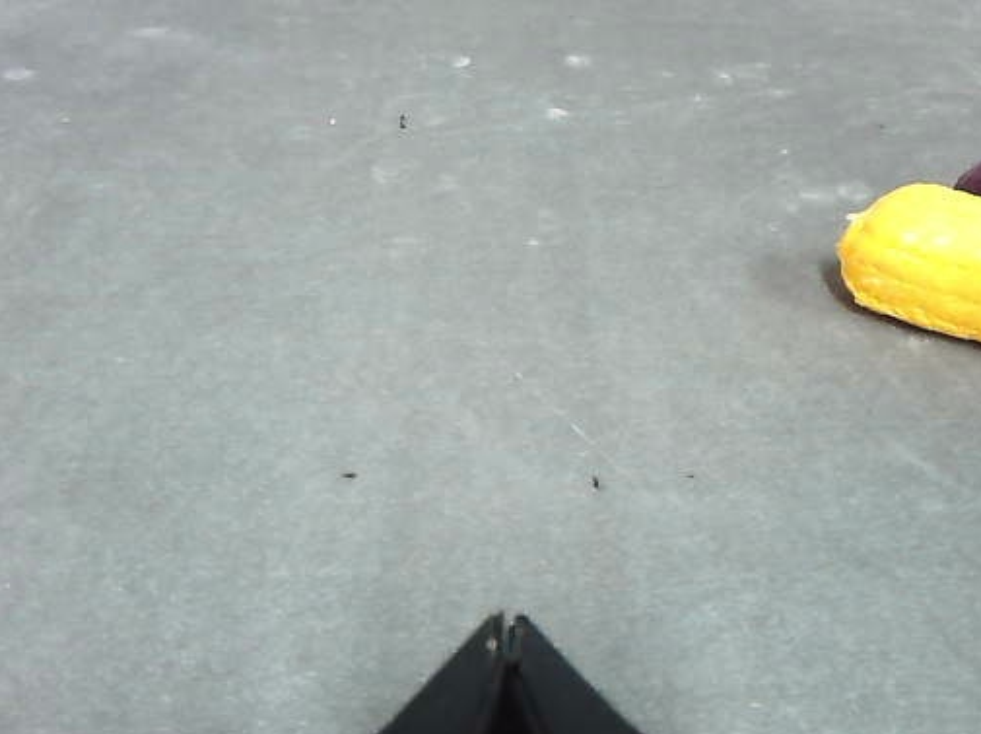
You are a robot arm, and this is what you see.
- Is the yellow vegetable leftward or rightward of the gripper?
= right
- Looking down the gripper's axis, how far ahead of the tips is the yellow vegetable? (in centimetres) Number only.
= 17.4
